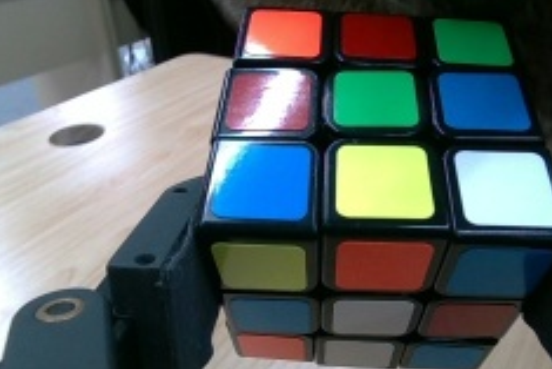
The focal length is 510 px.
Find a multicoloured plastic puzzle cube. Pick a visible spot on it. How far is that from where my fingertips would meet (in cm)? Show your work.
Where the fingertips would meet: at (362, 233), depth ~ 11.2 cm
Multicoloured plastic puzzle cube: at (384, 229), depth ~ 8.1 cm
Ahead = object depth - fingertip depth = 8.1 - 11.2 = -3.1 cm
Right of the fingertips ~ 0.0 cm
Down from the fingertips ~ -0.3 cm
Total distance = sqrt(ahead**2 + right**2 + down**2) = sqrt((-3.1)**2 + 0.0**2 + (-0.3)**2) = 3.1 cm
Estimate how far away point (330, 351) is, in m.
0.117
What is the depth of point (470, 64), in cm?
9.9
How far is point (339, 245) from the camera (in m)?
0.083
